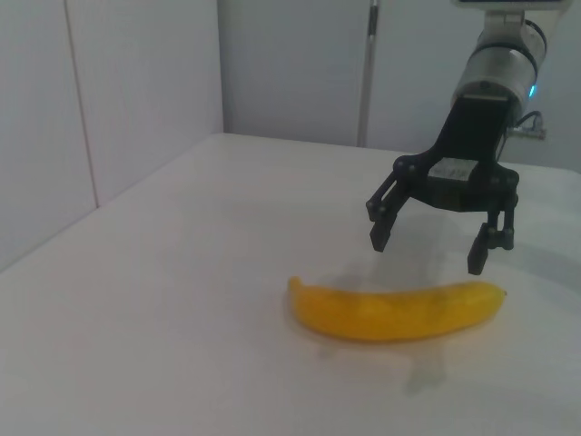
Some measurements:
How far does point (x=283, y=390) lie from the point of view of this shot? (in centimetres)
About 39.0 cm from the camera.
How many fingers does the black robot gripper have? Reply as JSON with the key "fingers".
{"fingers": 2}
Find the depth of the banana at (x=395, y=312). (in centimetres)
43.1 cm.
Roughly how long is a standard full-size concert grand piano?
A concert grand piano is roughly 2.7 metres long.
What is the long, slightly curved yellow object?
A banana
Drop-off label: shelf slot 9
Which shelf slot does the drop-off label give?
The drop-off label gives shelf slot 9.
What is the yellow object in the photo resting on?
The yellow object is resting on a flat white surface.
